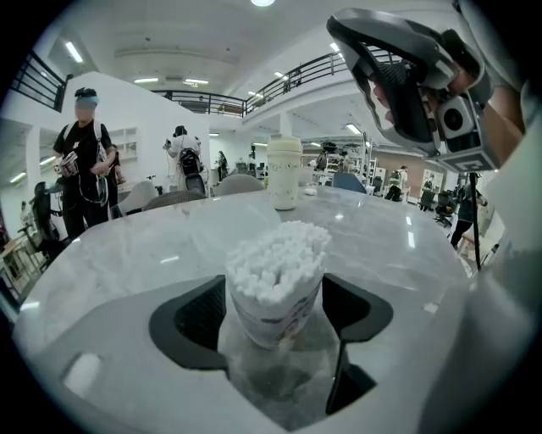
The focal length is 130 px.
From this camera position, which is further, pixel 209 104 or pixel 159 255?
pixel 209 104

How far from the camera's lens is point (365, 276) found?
13.4 cm

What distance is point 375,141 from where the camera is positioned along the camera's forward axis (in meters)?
4.365

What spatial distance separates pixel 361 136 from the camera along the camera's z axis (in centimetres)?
195.5

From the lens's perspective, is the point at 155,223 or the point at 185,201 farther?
the point at 185,201

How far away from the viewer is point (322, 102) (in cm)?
229.1

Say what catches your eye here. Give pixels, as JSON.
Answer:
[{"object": "lid", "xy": [207, 222]}, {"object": "open cotton swab container", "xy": [275, 284]}]

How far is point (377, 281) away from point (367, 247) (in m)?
0.079

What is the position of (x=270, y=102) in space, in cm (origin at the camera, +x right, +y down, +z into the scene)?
(-7.6, -321.4, 306.0)

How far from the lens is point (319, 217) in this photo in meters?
0.311

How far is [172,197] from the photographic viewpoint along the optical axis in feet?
2.771

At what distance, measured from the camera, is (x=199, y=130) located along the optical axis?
2617 mm

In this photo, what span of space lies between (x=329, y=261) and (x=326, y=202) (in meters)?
0.320

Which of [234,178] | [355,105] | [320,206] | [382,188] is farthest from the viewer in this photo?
[382,188]

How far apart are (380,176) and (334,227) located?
7539 millimetres

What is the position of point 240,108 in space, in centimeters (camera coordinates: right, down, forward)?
(-140.3, -445.3, 444.7)

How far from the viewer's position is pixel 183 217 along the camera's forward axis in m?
0.289

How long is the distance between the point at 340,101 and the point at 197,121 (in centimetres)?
338.3
